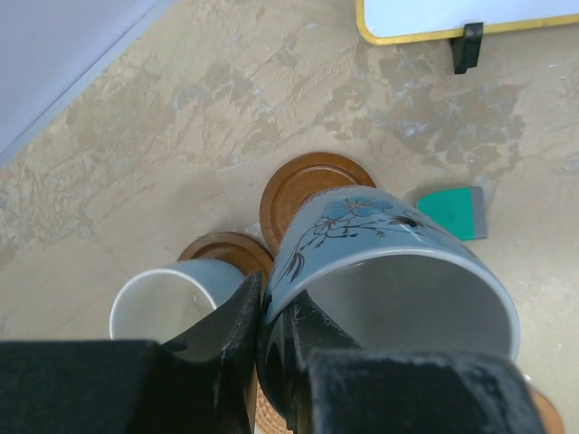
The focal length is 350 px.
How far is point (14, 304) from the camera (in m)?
0.386
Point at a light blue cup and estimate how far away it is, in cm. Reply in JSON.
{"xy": [403, 287], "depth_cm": 16.8}
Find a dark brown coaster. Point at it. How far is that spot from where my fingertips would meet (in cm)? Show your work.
Where the fingertips would meet: pixel (274, 279), depth: about 14.8 cm
Dark brown coaster: pixel (310, 174), depth: about 31.4 cm
Forward = object depth - fingertip depth = 31.4 - 14.8 = 16.6 cm
Right of the fingertips: about 2.3 cm
Down from the fingertips: about -6.6 cm
Total distance = sqrt(forward^2 + right^2 + down^2) = sqrt(16.6^2 + 2.3^2 + (-6.6)^2) = 18.0 cm
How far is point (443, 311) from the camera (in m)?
0.141
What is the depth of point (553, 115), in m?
0.287
